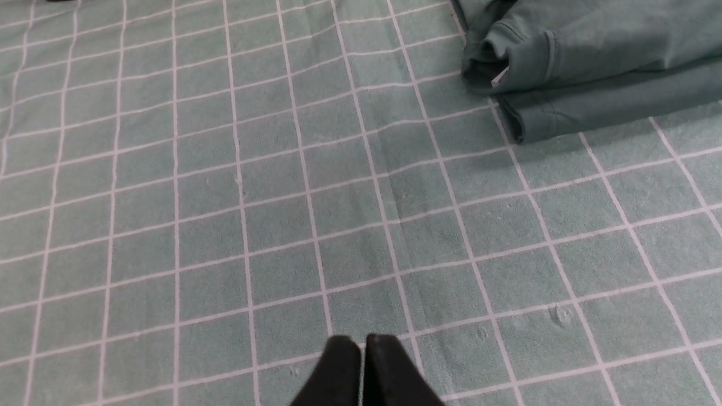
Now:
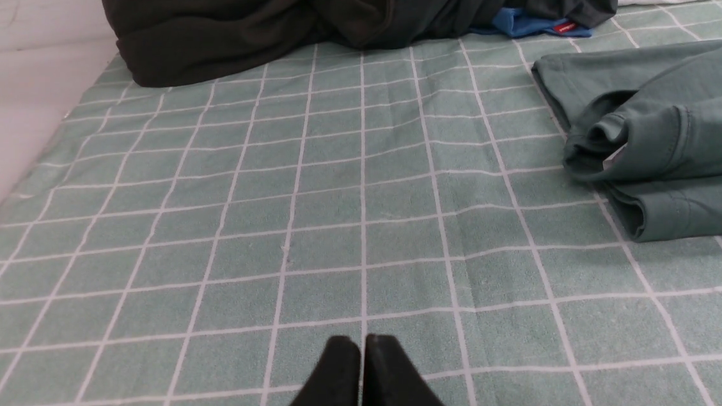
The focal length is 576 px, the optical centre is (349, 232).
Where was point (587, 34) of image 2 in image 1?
out of view
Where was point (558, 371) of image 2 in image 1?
[461, 264]
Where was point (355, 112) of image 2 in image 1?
[273, 19]
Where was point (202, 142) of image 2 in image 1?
[132, 69]
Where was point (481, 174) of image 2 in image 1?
[395, 87]
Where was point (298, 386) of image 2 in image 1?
[274, 302]
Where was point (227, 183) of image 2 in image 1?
[169, 116]
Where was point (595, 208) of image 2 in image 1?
[488, 114]
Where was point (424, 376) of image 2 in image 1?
[367, 281]
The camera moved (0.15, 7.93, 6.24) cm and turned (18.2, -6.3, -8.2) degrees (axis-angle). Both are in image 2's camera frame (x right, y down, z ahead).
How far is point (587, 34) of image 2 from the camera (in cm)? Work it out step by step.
Match in image 1: out of view, so can't triangulate
Depth ≈ 52.9 cm
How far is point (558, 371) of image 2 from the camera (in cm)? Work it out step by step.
Match in image 1: (461, 264)
Lens distortion: small
Without the rotation = (461, 264) rotated by (-18.2, 6.3, 8.2) degrees = (520, 484)
Parallax in y = 484 - 371 = 113 px
Pixels from centre = 484 - 232 = 252 px
Depth = (focal length × move down - pixels from centre × move ahead) / parallax = (576 × 7.93 - 252 × 6.24) / 113 = (4567.68 - 1572.48) / 113 = 2995.2 / 113 = 26.5 cm
